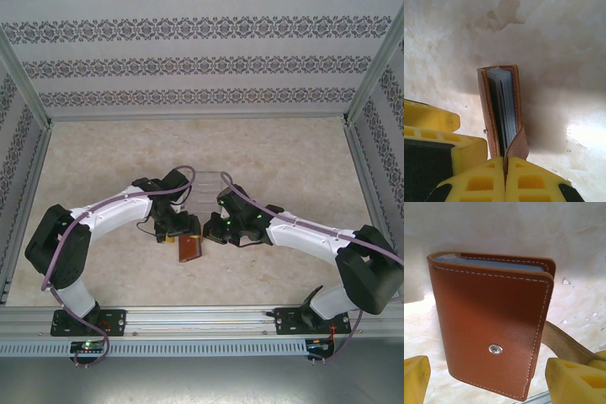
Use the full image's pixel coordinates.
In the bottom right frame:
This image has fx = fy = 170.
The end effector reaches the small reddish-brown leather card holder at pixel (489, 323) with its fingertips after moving 0.1 centimeters to the right, 1.9 centimeters up and 1.4 centimeters forward.
